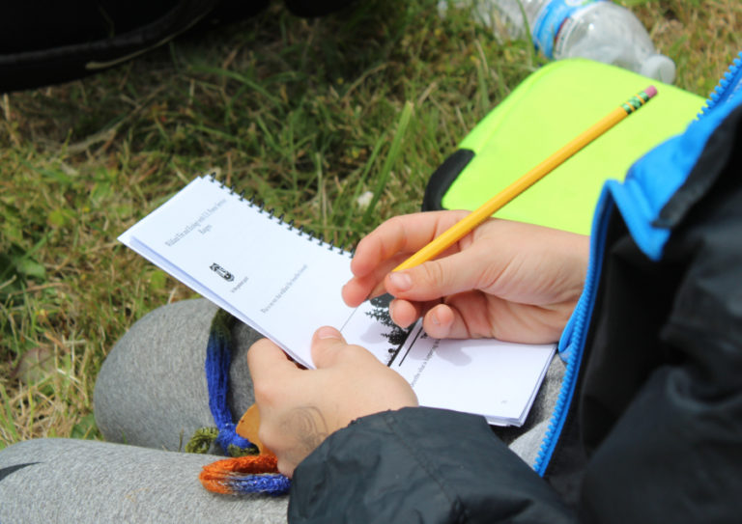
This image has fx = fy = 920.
Question: Taking depth into account, what's the distance between the yellow pencil seen at (526,180) and the blue knitted cord seen at (225,416) (inches)?
Answer: approx. 7.5 inches

Question: Has the neon yellow backpack got more than 10 inches of space between it and the camera? Answer yes or no.
Answer: yes

Question: How far is the spiral notebook seen at (312,300) located from the neon yellow backpack seen at (553,128) (inches)?
Answer: approx. 8.0 inches

Question: Length of the straight line joining the surface at (472,336) and the surface at (328,126) (inches)?
Answer: approx. 11.7 inches

Question: Tell me the distance between the surface at (299,447) and the surface at (142,181). Measure in inches.
Answer: approx. 13.9 inches

Question: Work out how far the spiral notebook is from the camera's viewpoint. Measure in inches.
Answer: approx. 17.3 inches

Question: If I'm looking through this camera, how far away is the yellow pencil seen at (526,180) (inches)?
Answer: approx. 18.7 inches

Question: From this vantage point, how far off is the blue knitted cord seen at (225,416) (inches)?
Answer: approx. 17.4 inches

